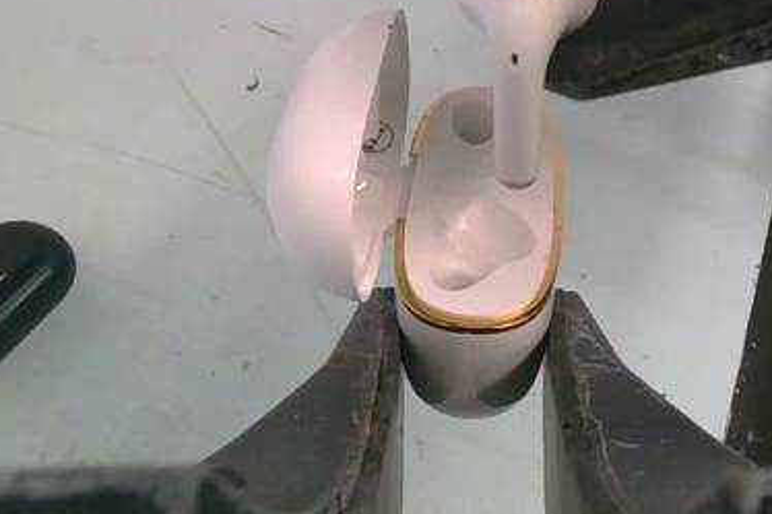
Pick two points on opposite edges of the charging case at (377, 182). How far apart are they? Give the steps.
Physical size ≈ 4.2 cm
Opposite edges: (282, 117), (553, 302)
Apparent size = √((553 - 282)² + (302 - 117)²) = 328 px
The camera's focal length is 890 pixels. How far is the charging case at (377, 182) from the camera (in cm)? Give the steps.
Depth = focal length · physical size / apparent size = 890 · 4.2 / 328 = 11.4 cm
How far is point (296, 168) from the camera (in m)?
0.109
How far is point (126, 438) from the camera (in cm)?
28.7
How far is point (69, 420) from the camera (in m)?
0.287
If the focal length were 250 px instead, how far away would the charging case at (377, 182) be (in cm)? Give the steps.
Depth = focal length · physical size / apparent size = 250 · 4.2 / 328 = 3.2 cm
